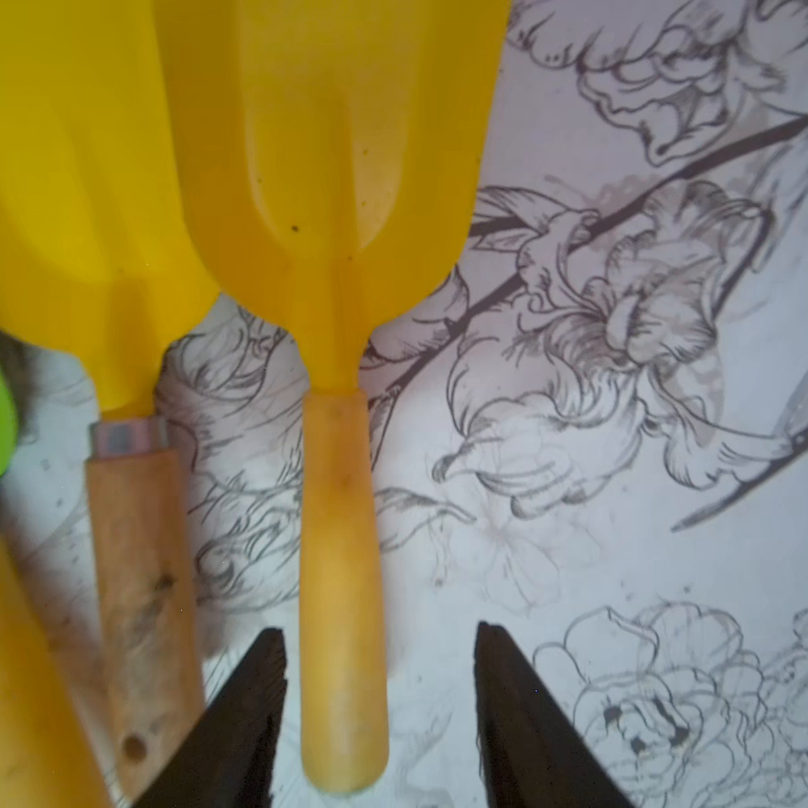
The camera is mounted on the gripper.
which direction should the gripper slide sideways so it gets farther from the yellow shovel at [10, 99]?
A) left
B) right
B)
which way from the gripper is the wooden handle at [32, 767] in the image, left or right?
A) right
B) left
B)
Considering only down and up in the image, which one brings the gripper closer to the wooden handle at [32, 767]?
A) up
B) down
B)
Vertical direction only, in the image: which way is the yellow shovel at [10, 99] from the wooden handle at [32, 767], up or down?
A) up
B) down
A)
